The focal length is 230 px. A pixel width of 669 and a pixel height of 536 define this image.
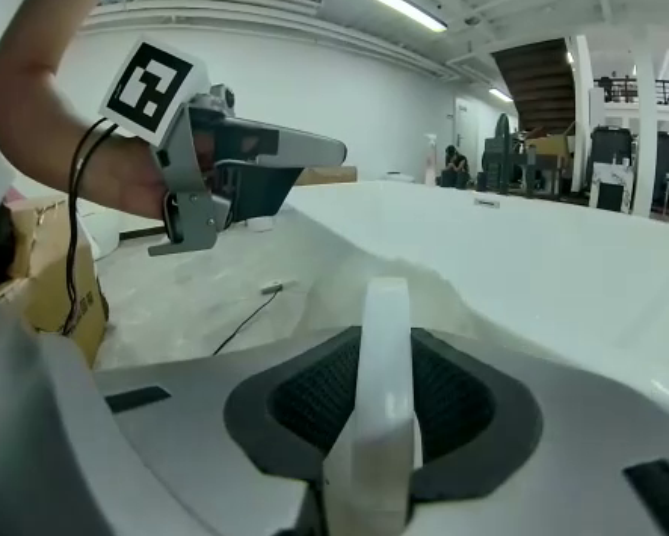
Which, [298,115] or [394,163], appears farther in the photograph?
[394,163]

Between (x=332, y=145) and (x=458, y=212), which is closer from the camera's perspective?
(x=332, y=145)

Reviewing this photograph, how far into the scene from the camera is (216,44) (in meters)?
1.98

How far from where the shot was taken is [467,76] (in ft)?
9.75

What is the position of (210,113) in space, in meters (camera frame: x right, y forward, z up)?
(-0.099, 0.143, 0.107)

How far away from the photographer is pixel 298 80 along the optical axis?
8.391 ft

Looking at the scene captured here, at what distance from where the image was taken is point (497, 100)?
385.8cm

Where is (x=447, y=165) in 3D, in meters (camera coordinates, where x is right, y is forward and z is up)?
(1.870, 3.250, 1.695)

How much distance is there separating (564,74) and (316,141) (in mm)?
4740

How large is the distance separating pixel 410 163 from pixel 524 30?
9.761 ft

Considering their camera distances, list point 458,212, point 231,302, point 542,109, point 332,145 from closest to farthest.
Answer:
point 332,145, point 458,212, point 231,302, point 542,109

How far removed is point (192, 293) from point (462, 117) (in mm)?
5521

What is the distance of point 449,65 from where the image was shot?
275.6 centimetres

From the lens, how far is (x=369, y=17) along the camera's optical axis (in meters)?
2.01

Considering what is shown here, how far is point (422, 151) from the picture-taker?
12.505ft

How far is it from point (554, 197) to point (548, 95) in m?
2.29

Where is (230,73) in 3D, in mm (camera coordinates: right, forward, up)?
(-1469, 2223, 2318)

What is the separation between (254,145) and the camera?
0.542ft

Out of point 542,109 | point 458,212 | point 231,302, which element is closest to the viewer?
point 458,212

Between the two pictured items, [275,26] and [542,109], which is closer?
[275,26]

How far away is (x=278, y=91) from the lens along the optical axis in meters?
2.54

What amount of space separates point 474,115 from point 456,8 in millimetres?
3105

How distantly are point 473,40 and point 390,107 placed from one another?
186.9 centimetres
